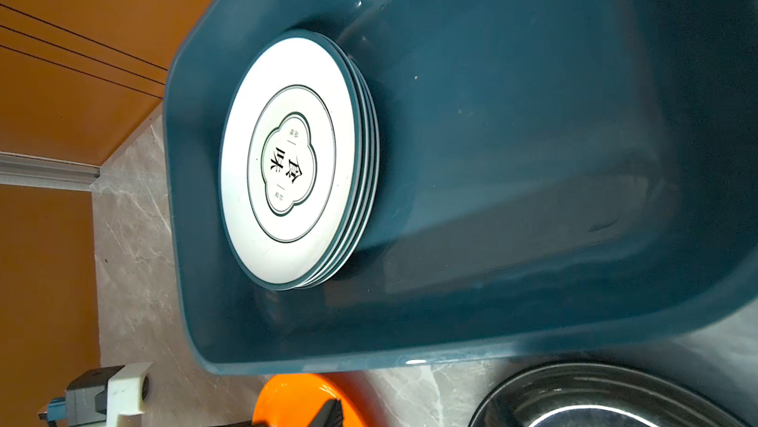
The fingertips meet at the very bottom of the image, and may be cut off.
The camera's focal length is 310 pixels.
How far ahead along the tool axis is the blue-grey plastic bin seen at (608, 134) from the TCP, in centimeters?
9.7 cm
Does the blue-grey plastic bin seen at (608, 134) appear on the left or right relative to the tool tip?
Right
